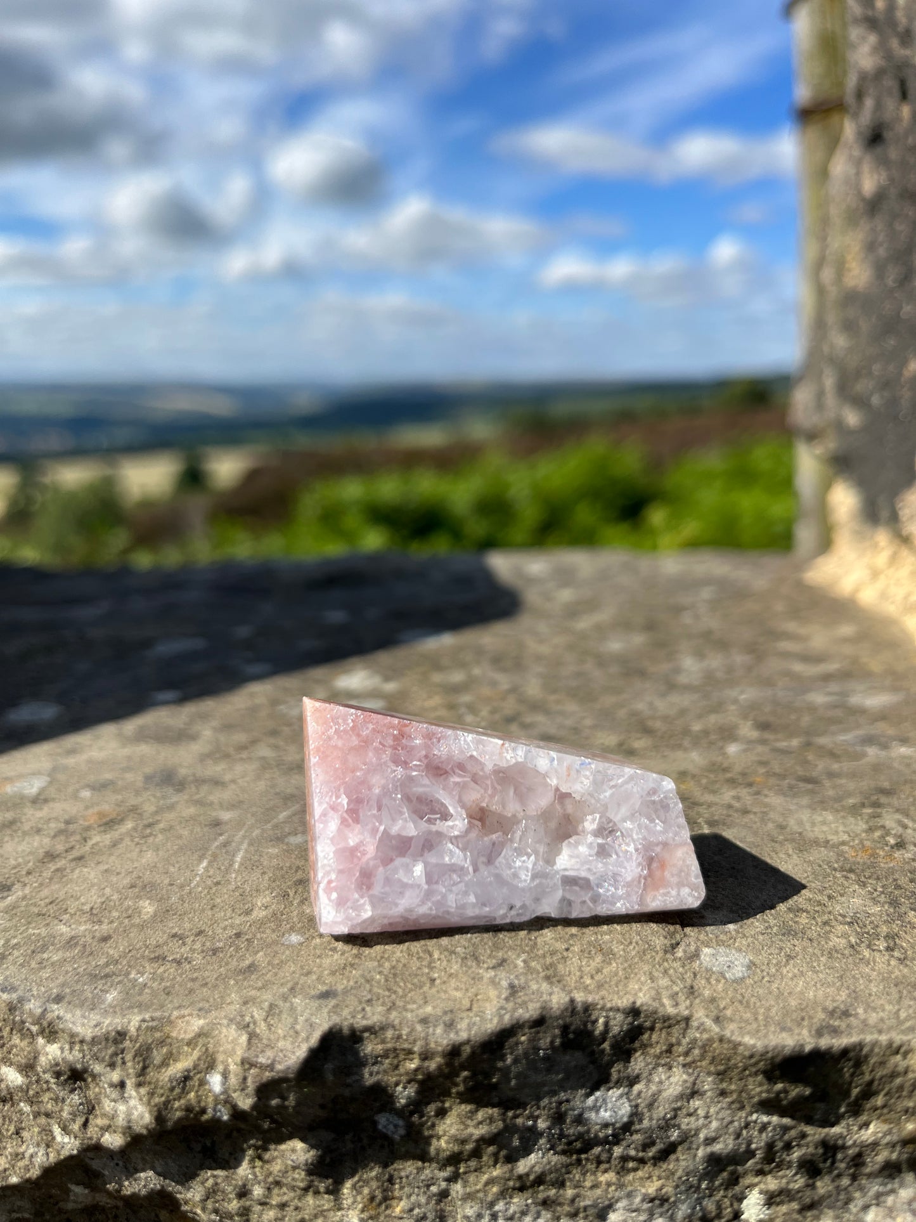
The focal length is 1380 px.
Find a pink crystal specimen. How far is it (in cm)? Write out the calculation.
Location: (482, 827)
Edges: (310, 805), (695, 857)
Size in pixels = sqrt((695 - 310)^2 + (857 - 805)^2) = 388 px
Actual size: about 6.8 cm
Depth = focal length * actual size / size in pixels = 1380 * 6.8 / 388 = 24.2 cm
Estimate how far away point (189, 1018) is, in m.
0.225
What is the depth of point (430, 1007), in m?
0.224
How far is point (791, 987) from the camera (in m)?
0.227
